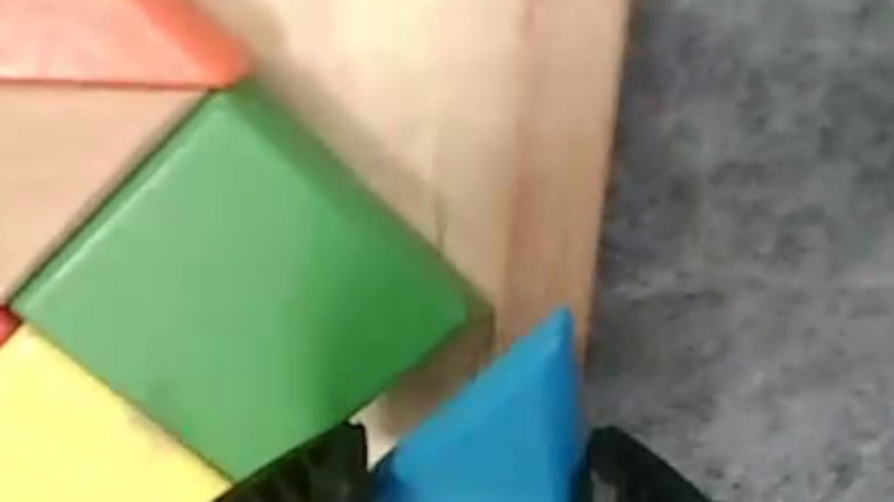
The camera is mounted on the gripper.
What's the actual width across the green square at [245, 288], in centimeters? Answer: Best guess: 3.6 centimeters.
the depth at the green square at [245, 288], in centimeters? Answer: It's about 11.1 centimeters away.
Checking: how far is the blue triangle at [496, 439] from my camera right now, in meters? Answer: About 0.111 meters from the camera.
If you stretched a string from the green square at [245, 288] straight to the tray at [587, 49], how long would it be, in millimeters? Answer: Roughly 44 millimeters in a straight line.
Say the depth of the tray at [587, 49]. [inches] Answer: That's 4.0 inches.
